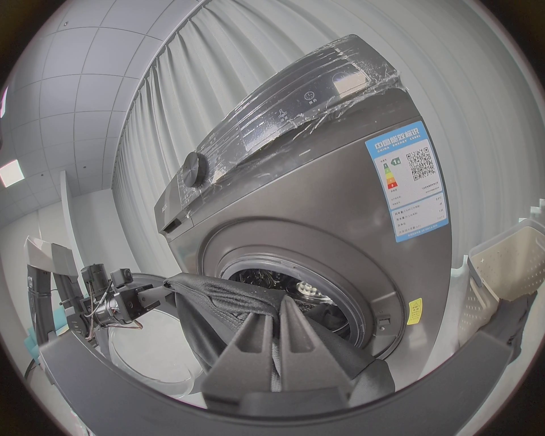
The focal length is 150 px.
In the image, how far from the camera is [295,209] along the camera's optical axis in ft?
0.56

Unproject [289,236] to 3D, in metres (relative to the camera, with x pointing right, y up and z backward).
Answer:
(0.023, -0.025, -0.195)

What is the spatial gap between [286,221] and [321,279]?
95 mm

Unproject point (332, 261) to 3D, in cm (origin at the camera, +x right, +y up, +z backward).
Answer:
(7.6, -5.6, -17.9)

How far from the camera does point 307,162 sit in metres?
0.15

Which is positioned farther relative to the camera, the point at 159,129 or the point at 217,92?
the point at 159,129

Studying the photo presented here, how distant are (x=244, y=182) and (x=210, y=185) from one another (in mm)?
62

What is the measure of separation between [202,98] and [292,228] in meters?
1.16

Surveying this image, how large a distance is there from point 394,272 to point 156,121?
185.5 cm

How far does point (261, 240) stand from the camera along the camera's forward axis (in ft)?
0.73

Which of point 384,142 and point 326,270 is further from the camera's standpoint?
point 326,270

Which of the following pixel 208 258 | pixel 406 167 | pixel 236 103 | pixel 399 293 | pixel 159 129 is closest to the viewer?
pixel 406 167

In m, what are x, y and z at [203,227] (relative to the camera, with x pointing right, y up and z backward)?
(-0.129, -0.019, -0.262)

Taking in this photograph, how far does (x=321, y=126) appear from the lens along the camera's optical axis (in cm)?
13.0

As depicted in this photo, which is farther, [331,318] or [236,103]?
[236,103]

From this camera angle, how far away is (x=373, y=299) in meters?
0.16

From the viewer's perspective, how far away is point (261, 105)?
0.498 feet

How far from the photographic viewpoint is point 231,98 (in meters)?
0.73

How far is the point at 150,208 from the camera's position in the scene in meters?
1.43

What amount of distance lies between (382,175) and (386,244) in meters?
0.07

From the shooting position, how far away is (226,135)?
0.18 m

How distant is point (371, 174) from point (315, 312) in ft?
1.46

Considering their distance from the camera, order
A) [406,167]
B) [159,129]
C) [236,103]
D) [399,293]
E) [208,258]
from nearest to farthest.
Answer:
[406,167], [399,293], [208,258], [236,103], [159,129]
